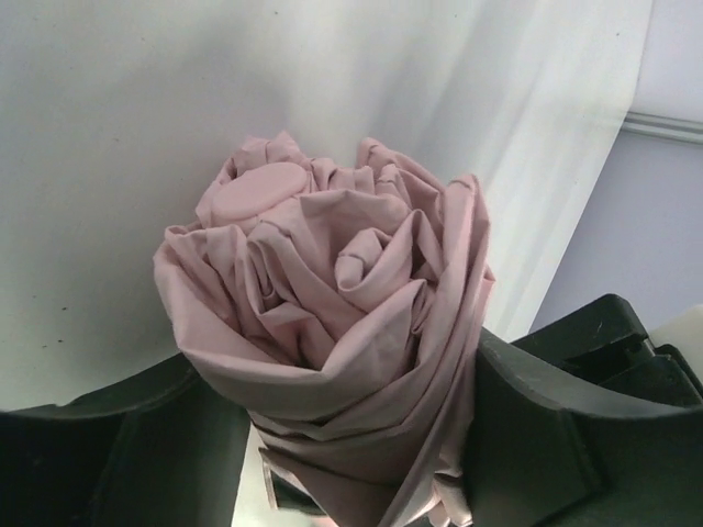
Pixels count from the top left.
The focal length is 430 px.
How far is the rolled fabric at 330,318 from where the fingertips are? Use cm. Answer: Approximately 6.1cm.
